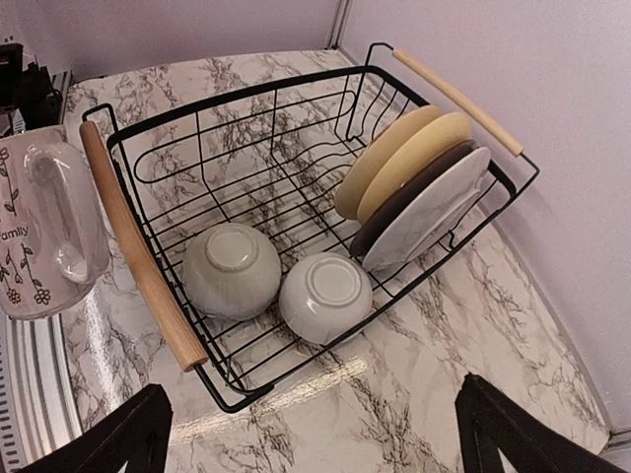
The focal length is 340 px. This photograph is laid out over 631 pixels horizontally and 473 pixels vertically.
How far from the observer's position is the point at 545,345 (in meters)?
0.447

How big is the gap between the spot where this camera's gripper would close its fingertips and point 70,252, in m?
0.182

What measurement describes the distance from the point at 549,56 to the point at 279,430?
0.653 m

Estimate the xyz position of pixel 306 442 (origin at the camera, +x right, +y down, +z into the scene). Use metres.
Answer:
(-0.002, 0.231, 0.327)

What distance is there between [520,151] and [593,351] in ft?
1.298

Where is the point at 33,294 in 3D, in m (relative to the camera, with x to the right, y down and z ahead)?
(-0.176, 0.039, 0.166)

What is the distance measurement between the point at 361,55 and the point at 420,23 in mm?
237

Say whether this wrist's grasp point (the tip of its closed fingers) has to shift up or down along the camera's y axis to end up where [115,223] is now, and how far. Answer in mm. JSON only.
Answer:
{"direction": "up", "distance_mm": 59}

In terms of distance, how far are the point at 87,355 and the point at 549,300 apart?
2.368 ft

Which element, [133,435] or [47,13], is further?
[47,13]

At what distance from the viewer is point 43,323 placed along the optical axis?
1.084 feet

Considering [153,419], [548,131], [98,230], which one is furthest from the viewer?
[548,131]

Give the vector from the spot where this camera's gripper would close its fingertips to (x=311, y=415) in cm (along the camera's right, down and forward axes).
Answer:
(0.1, 15.3, 25.2)

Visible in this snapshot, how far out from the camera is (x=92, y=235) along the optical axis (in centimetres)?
16.2

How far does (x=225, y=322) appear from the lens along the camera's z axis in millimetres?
388

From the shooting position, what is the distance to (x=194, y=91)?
63.3 cm

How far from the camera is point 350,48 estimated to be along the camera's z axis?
0.857 metres

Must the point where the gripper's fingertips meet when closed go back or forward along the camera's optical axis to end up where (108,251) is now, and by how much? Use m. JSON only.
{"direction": "forward", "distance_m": 0.082}

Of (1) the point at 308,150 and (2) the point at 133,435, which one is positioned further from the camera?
(1) the point at 308,150

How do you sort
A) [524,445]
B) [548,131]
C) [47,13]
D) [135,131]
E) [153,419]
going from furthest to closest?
[47,13]
[548,131]
[135,131]
[153,419]
[524,445]

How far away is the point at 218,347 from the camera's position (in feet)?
1.149

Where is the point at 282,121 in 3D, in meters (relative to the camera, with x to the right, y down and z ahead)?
(-0.048, -0.211, 0.617)

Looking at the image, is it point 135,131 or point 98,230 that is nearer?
point 98,230

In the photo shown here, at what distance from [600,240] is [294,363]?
0.502 metres

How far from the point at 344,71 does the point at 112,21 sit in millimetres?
563

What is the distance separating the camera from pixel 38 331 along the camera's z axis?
0.323 meters

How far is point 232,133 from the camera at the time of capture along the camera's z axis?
22.64 inches
